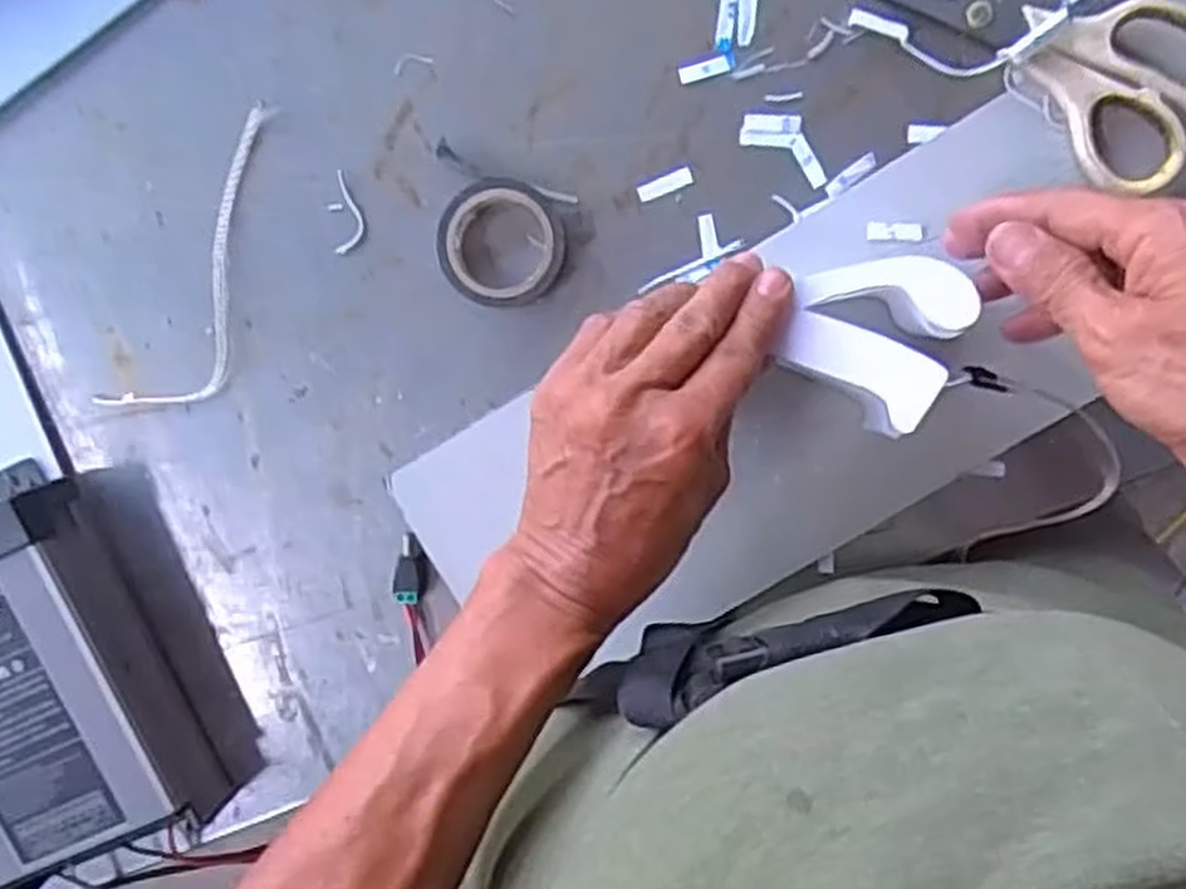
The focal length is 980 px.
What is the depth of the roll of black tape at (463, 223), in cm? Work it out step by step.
Endpoints: (436, 242), (567, 242)
True size ≈ 5.9 cm
Size in the image = 567 - 436 = 131 px
Depth = focal length × true size / size in the image = 980 × 5.9 / 131 = 44.1 cm
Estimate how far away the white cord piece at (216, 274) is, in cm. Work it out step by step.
Endpoints: (273, 112), (110, 408)
True size ≈ 16.0 cm
Size in the image = √((273 - 110)² + (408 - 112)²) = 338 px
Depth = focal length × true size / size in the image = 980 × 16.0 / 338 = 46.4 cm
